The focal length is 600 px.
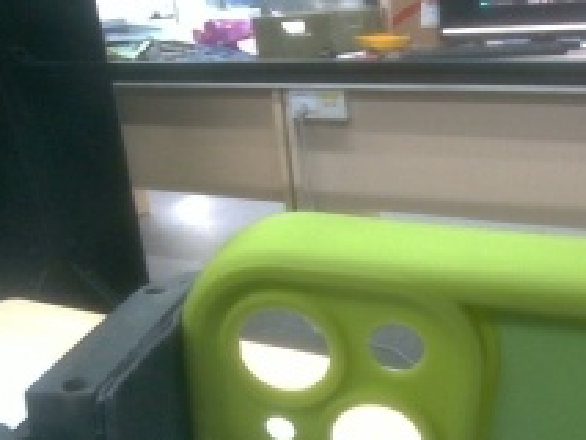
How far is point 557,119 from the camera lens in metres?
1.420

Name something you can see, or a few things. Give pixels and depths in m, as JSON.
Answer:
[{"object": "phone case", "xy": [477, 413], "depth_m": 0.074}]

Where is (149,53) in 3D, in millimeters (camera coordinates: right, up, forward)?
(-431, 513, 1987)

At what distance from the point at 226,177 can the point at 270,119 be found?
27.3cm

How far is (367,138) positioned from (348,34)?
1.089 feet

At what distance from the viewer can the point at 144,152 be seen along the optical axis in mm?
2115

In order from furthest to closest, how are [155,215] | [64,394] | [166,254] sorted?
[155,215] > [166,254] > [64,394]

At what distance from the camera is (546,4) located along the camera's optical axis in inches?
66.39

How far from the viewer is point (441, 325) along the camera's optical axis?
0.073 m

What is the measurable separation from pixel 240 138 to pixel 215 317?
6.033 ft

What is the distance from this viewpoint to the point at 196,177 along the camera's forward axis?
6.710ft

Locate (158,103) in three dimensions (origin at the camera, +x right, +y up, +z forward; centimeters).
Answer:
(-41.2, 36.5, 200.3)

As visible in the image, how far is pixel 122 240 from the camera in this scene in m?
1.564

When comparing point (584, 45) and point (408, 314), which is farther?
point (584, 45)

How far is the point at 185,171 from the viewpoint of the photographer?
205.7 centimetres

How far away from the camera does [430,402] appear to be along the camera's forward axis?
76 mm

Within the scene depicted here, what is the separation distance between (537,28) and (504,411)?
74.11 inches
